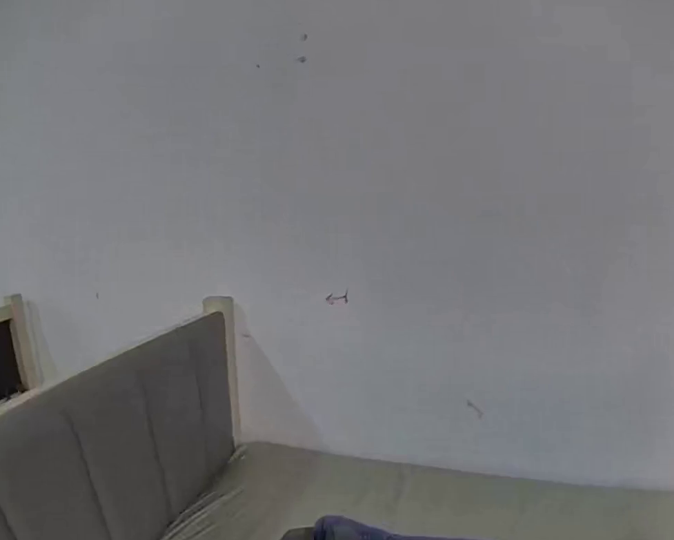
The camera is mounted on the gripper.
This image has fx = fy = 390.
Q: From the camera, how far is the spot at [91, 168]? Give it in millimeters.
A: around 971 mm
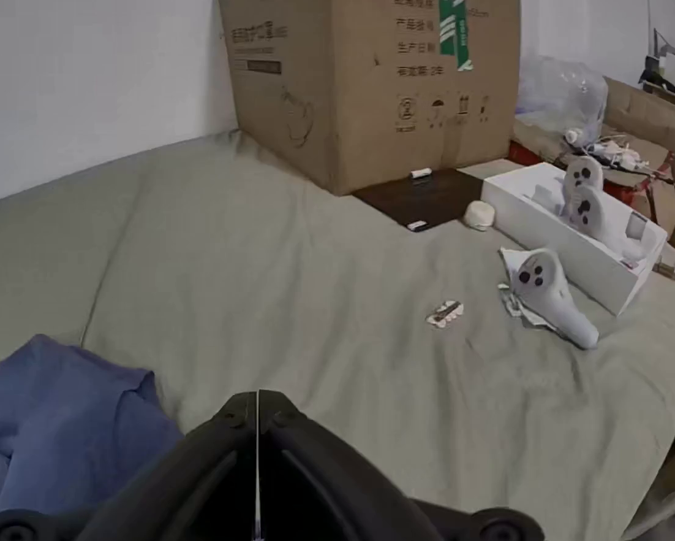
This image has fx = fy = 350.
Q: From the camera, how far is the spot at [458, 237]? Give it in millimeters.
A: around 502 mm
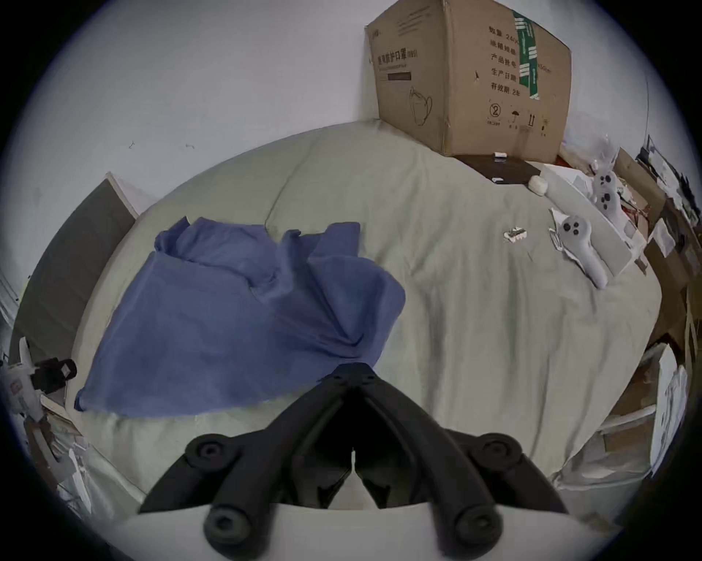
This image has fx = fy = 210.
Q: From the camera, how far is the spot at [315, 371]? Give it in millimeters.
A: around 167 mm
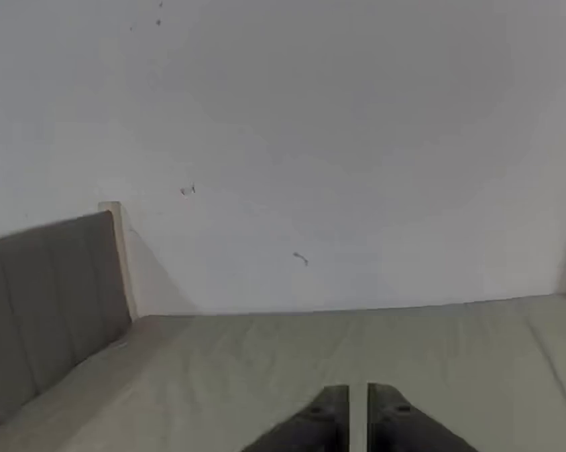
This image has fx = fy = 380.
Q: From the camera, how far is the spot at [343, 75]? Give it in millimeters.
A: around 1023 mm
